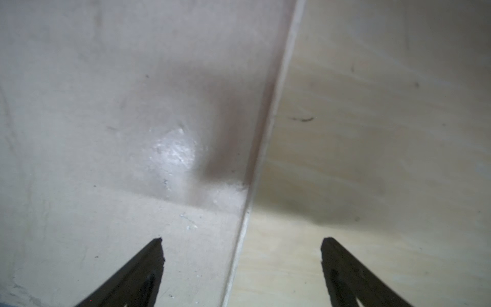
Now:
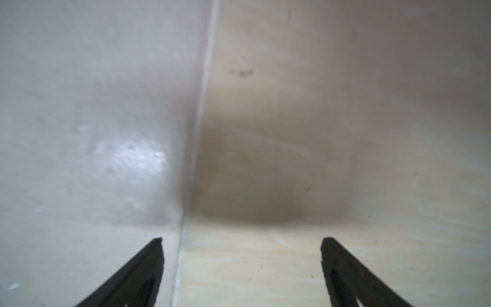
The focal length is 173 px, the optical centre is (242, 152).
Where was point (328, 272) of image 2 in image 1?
on the gripper
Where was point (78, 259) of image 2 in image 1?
[207, 266]
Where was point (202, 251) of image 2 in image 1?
[306, 272]
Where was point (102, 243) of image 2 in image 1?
[227, 257]
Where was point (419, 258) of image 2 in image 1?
out of view
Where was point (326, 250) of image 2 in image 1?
on the gripper
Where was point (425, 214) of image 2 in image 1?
out of view
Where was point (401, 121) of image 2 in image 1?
out of view
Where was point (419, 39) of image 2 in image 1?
out of view
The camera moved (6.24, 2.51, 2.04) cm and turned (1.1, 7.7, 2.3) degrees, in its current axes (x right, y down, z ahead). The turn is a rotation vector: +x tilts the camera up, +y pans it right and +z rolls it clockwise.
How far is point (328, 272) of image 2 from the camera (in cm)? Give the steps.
Same point in image 1: it moves with the camera, so can't triangulate
Depth: about 9.0 cm
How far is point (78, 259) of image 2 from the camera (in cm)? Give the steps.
Same point in image 1: (207, 266)
Lens distortion: small, but non-square pixels can throw off triangulation
Depth: about 11.0 cm
